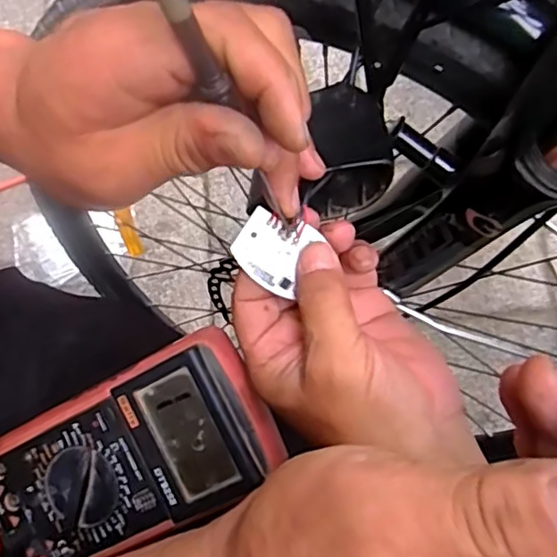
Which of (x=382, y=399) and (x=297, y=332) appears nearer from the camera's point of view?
(x=382, y=399)

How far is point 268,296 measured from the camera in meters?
0.30

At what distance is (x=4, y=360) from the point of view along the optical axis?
1.199ft

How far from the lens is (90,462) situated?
32.7cm

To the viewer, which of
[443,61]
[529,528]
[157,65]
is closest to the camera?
[529,528]

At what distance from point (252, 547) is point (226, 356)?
0.405 ft

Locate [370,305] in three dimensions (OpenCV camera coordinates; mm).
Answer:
(48, 14, 314)

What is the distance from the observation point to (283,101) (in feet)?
0.69

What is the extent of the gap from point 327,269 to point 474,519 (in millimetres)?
135

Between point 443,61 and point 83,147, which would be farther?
point 443,61

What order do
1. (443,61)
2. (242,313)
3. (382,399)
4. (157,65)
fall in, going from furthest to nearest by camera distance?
(443,61)
(242,313)
(382,399)
(157,65)

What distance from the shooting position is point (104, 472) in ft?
1.07

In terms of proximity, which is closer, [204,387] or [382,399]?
[382,399]

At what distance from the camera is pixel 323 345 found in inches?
10.20

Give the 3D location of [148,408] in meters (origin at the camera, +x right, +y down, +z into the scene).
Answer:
(-0.068, 0.068, 0.319)

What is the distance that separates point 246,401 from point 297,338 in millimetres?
46

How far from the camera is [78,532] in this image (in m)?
0.33

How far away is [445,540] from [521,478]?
27 millimetres

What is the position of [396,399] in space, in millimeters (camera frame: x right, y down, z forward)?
(50, 51, 258)

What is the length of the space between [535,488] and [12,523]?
290mm

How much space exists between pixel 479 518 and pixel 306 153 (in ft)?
0.54

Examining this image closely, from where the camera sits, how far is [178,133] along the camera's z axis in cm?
22.0

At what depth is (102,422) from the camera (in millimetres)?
325
